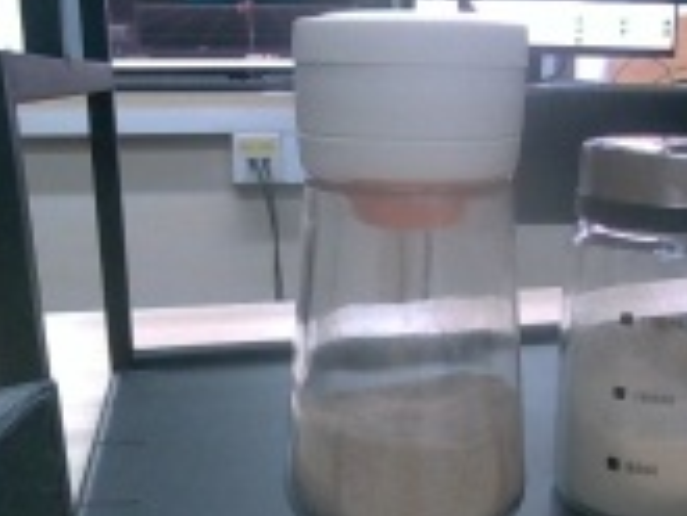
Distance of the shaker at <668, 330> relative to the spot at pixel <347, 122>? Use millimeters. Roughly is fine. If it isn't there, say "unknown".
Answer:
~124 mm
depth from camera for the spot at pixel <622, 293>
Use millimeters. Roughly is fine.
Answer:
~285 mm
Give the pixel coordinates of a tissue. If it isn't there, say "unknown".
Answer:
unknown
